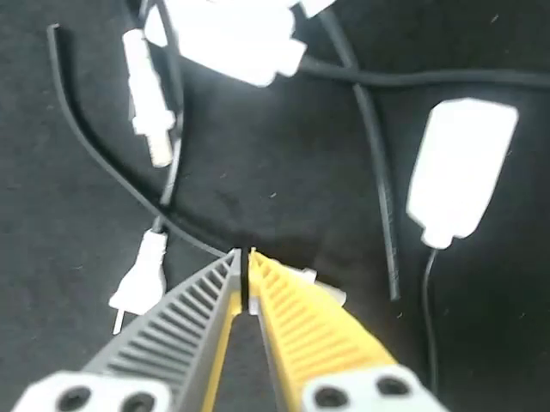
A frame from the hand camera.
### What's the distance to the loose plug at (138, 280) from the camera position? (in cm) Round it. Tell me briefly.
The distance between the lens and the loose plug at (138, 280) is 18 cm.

### What's the distance to the surface at (512, 52) from the camera position? (in cm) Round it. Tell me briefly.
The distance between the lens and the surface at (512, 52) is 16 cm.

### What's the distance to the surface at (105, 71) from the camera position? (in cm) Round it. Tell me briefly.
The distance between the lens and the surface at (105, 71) is 17 cm.

### What's the distance to the surface at (90, 193) from the camera position? (in cm) Round it. Tell me briefly.
The distance between the lens and the surface at (90, 193) is 18 cm.

### What's the distance to the surface at (366, 385) from the camera position? (in cm) Round it. Tell me briefly.
The distance between the lens and the surface at (366, 385) is 7 cm.

### What's the distance to the surface at (94, 318) from the camera position? (in cm) Round it. Tell me briefly.
The distance between the lens and the surface at (94, 318) is 20 cm.

